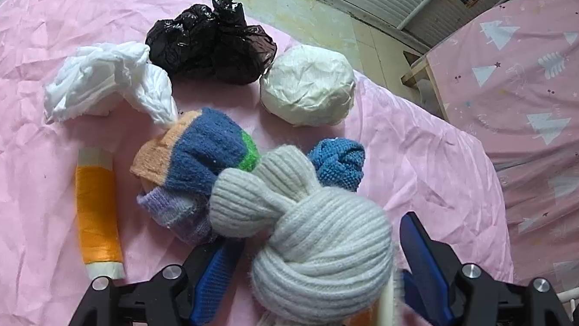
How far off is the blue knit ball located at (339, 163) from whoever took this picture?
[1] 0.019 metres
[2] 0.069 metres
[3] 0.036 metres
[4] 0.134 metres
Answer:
4
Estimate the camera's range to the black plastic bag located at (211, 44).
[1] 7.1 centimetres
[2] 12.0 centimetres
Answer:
2
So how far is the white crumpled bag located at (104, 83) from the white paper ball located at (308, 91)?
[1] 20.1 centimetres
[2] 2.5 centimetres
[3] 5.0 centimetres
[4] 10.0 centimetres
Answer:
4
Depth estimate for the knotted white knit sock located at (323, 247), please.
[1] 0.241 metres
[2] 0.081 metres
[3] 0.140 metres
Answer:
2
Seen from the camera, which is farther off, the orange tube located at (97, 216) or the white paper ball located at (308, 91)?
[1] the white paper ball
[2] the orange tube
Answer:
1
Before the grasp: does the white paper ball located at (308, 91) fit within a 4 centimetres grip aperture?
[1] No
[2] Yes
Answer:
1
